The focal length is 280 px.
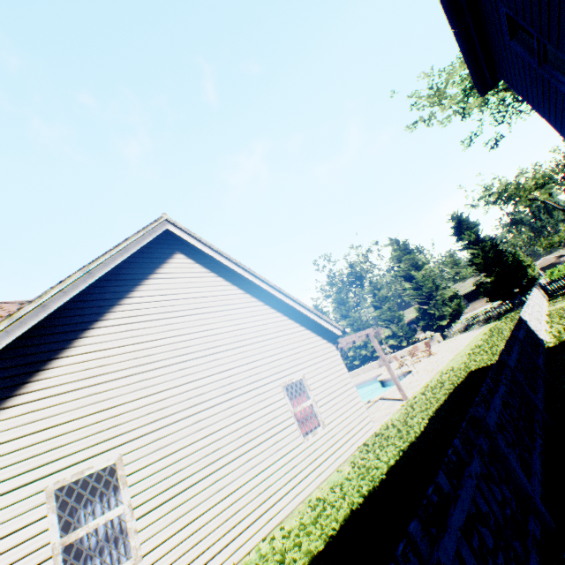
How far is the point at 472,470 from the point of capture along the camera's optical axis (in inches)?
104

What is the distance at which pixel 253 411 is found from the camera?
22.6 feet

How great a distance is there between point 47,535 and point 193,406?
2.68 meters

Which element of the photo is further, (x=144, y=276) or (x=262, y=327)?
(x=262, y=327)

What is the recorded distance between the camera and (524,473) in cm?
339

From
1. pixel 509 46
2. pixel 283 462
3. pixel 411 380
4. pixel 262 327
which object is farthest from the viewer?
pixel 411 380

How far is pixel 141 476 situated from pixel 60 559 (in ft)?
4.18

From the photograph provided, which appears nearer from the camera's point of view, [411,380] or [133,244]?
[133,244]

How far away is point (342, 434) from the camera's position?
27.1 feet

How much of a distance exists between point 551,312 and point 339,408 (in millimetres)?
16321

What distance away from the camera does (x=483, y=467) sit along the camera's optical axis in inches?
112

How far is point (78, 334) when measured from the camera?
5461mm

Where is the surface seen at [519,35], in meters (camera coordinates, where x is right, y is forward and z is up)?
(4.09, 4.88, 4.26)

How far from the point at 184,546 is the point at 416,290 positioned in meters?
34.7

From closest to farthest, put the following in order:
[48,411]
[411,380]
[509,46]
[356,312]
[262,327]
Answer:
[48,411] < [509,46] < [262,327] < [411,380] < [356,312]

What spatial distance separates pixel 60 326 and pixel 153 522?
12.6ft

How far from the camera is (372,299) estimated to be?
37969mm

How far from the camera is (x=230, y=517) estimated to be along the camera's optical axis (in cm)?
543

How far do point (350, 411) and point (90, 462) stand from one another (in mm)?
6971

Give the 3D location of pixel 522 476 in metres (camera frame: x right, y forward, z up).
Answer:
(2.63, 3.10, -2.12)

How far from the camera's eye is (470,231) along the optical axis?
30953mm

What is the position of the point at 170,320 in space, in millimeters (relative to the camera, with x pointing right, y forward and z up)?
(-2690, 6805, -904)

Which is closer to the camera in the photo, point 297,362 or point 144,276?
point 144,276
